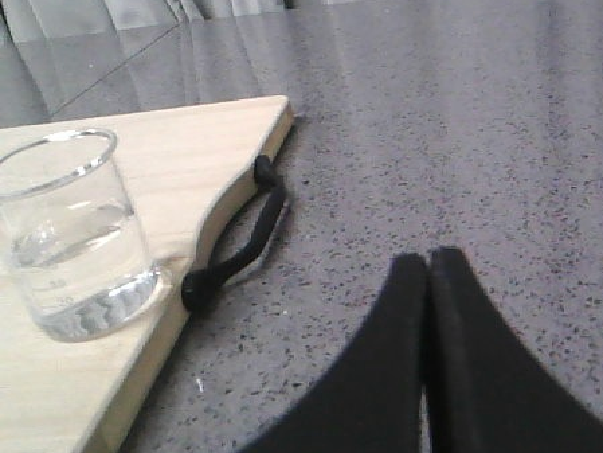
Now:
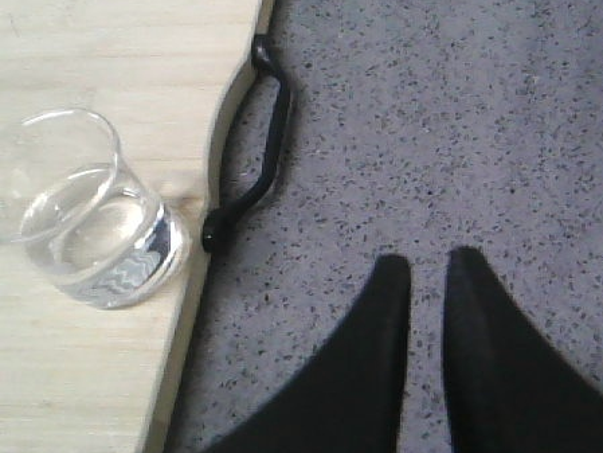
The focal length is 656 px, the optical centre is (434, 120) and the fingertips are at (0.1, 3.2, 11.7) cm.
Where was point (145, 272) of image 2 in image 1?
[117, 303]
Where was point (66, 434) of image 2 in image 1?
[4, 443]
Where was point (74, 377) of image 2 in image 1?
[25, 396]
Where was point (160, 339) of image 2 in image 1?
[121, 360]
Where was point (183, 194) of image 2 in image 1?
[171, 255]
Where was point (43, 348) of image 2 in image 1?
[1, 378]
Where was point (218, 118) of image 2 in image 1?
[214, 207]
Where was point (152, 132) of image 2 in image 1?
[153, 219]
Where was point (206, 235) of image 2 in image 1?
[186, 288]
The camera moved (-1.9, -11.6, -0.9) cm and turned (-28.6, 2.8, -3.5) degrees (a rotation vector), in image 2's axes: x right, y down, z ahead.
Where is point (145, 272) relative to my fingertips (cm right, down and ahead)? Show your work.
In image 1: (117, 303)
Lens distortion: small
Without the rotation = (117, 303) rotated by (28.6, -2.8, 3.5) degrees = (77, -53)
Parallax in y = -53 − 272 = -325 px
Pixels from centre = -53 − 120 = -173 px
Depth = (focal length × move down − pixels from centre × move ahead) ÷ parallax = (656 × (-11.6) − (-173) × (-0.9)) ÷ (-325) = (-7609.6 − 155.7) ÷ (-325) = -7765.3 ÷ (-325) = 23.9 cm
Right of the camera = (x − centre x) × depth ÷ focal length = (145 − 434) × 23.9 ÷ 656 = -10.5 cm
Down from the camera = (y − centre y) × depth ÷ focal length = (272 − 120) × 23.9 ÷ 656 = 5.5 cm
From the fingertips = (right, down, depth) − fingertips = (-10.5, 5.5, 23.9) − (0.1, 3.2, 11.7) = (-10.6, 2.3, 12.2) cm
Would closing now pinch that exact spot? no
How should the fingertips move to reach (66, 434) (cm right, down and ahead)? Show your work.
In image 1: (4, 443)
Lens distortion: too large to triangulate
Depth ≈ 21.3 cm
Right of the camera = (x − centre x) × depth ÷ focal length = (66 − 434) × 21.3 ÷ 656 = -11.9 cm
Down from the camera = (y − centre y) × depth ÷ focal length = (434 − 120) × 21.3 ÷ 656 = 10.2 cm
From the fingertips = (right, down, depth) − fingertips = (-11.9, 10.2, 21.3) − (0.1, 3.2, 11.7) = (-12.0, 7.0, 9.6) cm
Would closing now pinch that exact spot? no
